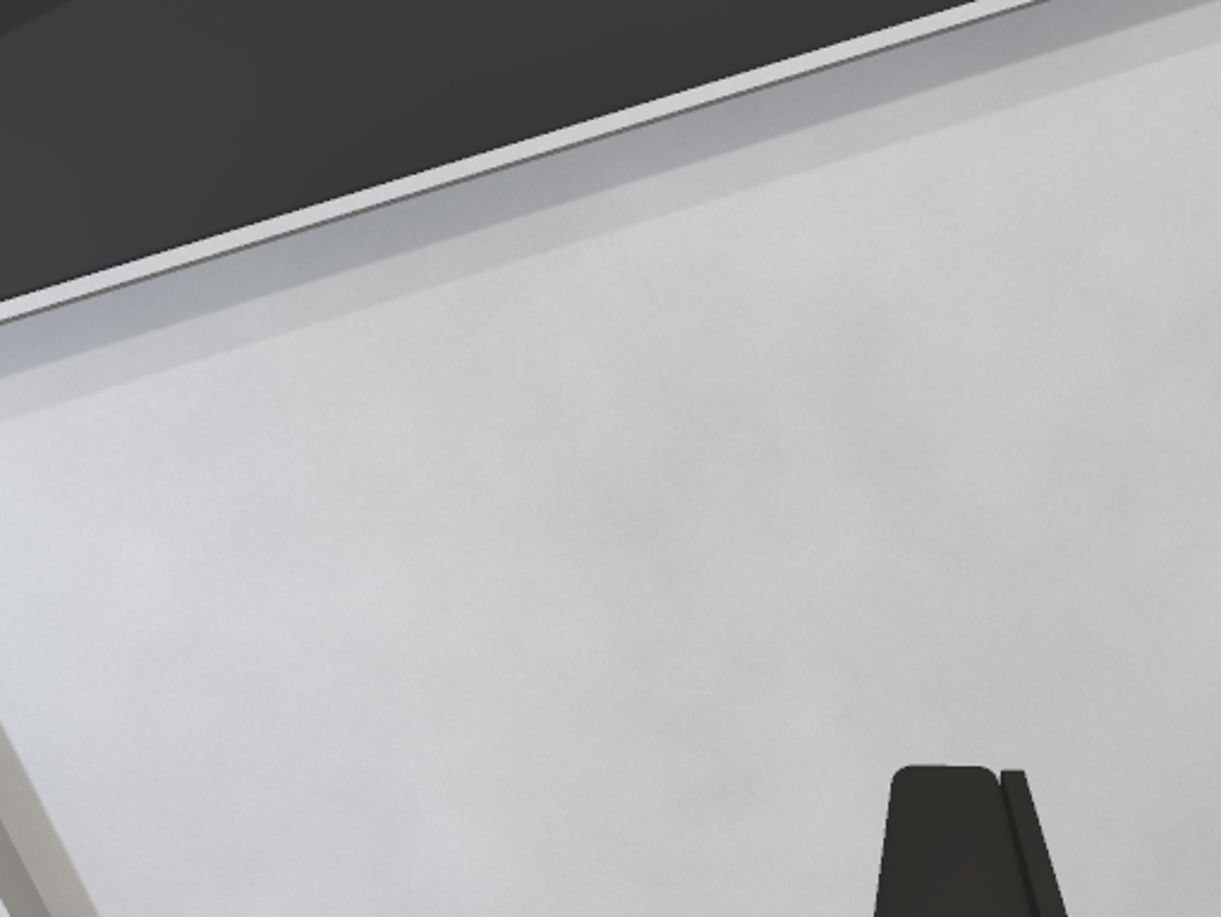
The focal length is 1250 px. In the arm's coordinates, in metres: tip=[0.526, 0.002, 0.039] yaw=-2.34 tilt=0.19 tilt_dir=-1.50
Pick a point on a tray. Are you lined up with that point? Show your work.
Tray: at (786, 523)
Spot straight below the gripper: (866, 541)
Error right in the image ≈ -0.013 m
Error up in the image ≈ 0.003 m
Image right, in the arm's axes = (cos(yaw), sin(yaw)) = (cos(-2.34), sin(-2.34)) = (-0.696, -0.718)
Image up, in the arm's axes = (-sin(yaw), cos(yaw)) = (0.718, -0.696)
Move = error right · image right + error up · image up = -0.013 · (-0.696, -0.718) + 0.003 · (0.718, -0.696) = (0.011, 0.007) m
Goal = tip + move = (0.526, 0.002) + (0.011, 0.007) = (0.537, 0.009) m
Length of the move = √(0.011² + 0.007²) = 0.013 m
Lined up (within 0.02 m)? 0.013 < 0.02, so yes
